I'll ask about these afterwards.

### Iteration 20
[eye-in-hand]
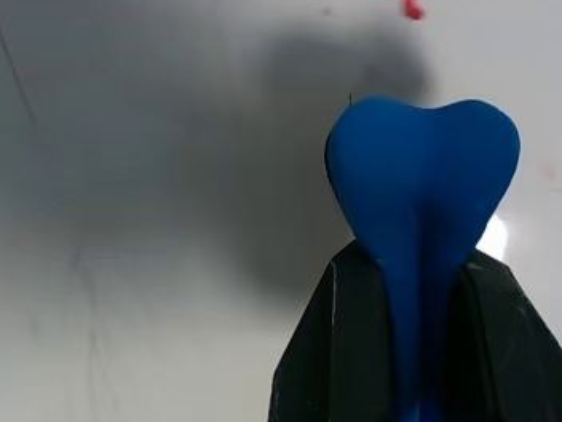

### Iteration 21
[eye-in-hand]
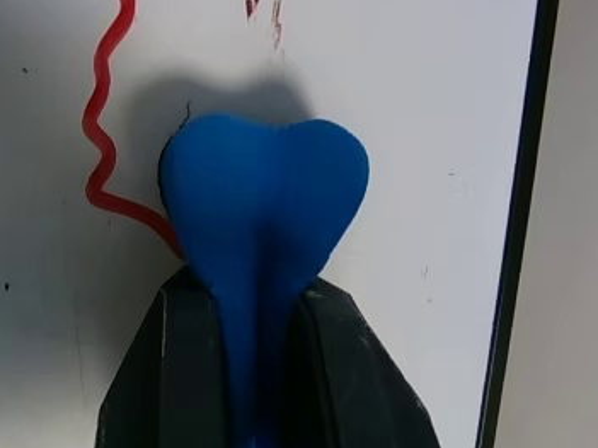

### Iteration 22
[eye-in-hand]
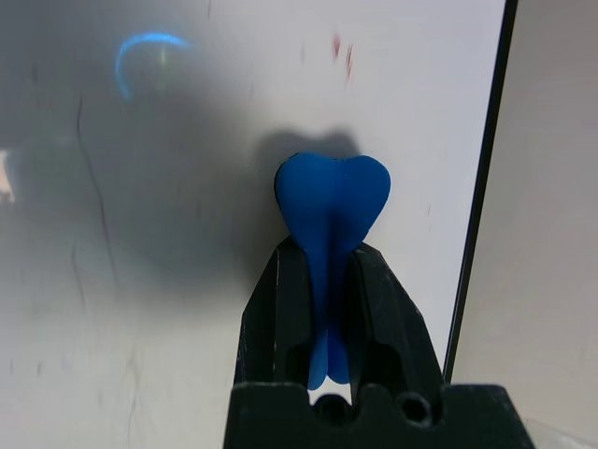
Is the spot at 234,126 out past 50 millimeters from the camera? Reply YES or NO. YES
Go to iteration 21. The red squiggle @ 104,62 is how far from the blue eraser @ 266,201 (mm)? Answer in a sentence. The distance is about 37 millimeters.
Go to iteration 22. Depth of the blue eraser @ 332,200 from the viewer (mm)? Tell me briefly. Roughly 107 millimeters from the viewpoint.
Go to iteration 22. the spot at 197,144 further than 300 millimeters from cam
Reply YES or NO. NO
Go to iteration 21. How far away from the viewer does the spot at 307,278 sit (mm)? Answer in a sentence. I'd estimate 110 millimeters.
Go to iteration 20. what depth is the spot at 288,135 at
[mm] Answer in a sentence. I'd estimate 134 millimeters.
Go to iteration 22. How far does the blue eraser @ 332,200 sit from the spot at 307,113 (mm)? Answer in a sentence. They're about 29 millimeters apart.
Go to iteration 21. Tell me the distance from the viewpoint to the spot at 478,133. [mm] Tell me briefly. Looks like 142 millimeters.
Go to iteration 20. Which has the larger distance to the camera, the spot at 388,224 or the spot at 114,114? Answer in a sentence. The spot at 114,114 is farther.
